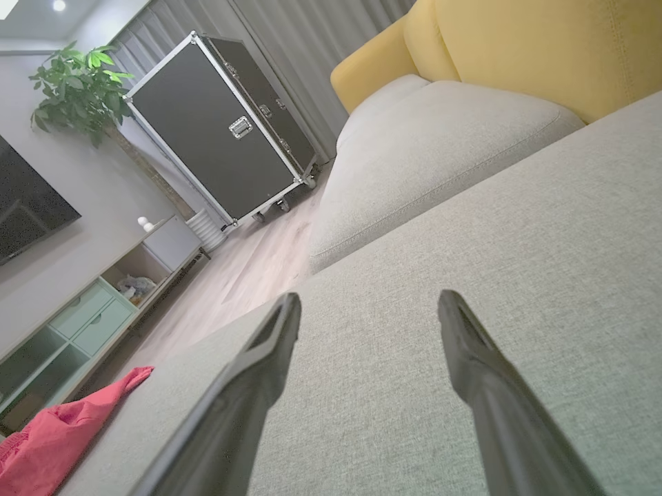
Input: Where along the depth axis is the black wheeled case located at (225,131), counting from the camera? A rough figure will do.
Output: 2.6 meters
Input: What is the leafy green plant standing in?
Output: The plant is standing in a white pot.
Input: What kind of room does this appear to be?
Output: A living room
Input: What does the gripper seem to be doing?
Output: The open, empty gripper is held over the sofa seat, perhaps about to pick something up.
